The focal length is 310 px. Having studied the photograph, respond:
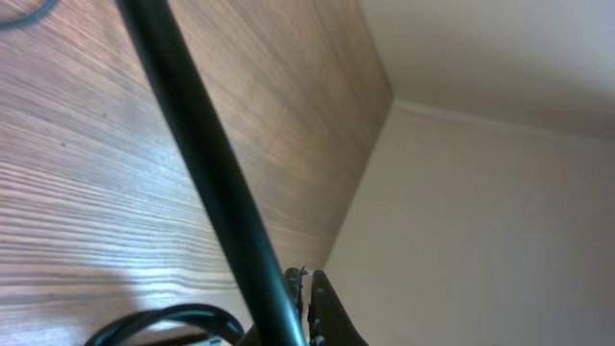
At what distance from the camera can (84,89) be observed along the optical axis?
0.308 m

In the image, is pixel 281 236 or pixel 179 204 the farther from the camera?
pixel 281 236

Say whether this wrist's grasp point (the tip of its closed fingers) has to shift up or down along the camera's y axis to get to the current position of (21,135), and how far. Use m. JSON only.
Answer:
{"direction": "up", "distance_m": 0.068}

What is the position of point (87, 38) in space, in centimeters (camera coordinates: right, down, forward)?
(-21.3, -13.1, 29.8)

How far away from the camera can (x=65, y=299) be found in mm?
355

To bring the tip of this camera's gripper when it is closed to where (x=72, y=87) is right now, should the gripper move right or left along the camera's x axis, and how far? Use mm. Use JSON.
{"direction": "left", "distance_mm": 228}

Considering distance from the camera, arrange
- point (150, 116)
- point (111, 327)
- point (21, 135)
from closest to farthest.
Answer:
point (21, 135) → point (150, 116) → point (111, 327)

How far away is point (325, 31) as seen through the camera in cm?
59.7

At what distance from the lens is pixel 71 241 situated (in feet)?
1.119

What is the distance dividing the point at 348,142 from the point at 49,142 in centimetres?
63.0

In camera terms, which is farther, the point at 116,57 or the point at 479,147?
the point at 479,147

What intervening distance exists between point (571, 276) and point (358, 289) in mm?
495

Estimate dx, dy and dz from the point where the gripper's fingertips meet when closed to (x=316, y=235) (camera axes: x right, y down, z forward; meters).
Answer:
(0.024, 0.132, 0.740)

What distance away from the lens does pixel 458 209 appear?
823mm

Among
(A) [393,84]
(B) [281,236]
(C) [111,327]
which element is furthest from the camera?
(A) [393,84]

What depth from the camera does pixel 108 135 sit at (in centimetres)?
33.9

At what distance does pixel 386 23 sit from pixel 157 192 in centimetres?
57.7

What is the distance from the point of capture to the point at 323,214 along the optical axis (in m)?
0.829

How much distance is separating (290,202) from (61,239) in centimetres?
41.8

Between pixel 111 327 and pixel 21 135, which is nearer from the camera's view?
pixel 21 135

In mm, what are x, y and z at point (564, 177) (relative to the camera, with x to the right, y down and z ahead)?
(618, 8, 742)

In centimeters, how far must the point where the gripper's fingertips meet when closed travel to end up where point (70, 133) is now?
32.9

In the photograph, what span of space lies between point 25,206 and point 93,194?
5.9cm

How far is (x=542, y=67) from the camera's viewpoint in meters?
0.613

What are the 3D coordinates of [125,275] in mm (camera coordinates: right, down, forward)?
(-242, 134, 409)

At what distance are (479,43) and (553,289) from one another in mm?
569

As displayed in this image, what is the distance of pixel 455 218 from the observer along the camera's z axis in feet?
2.689
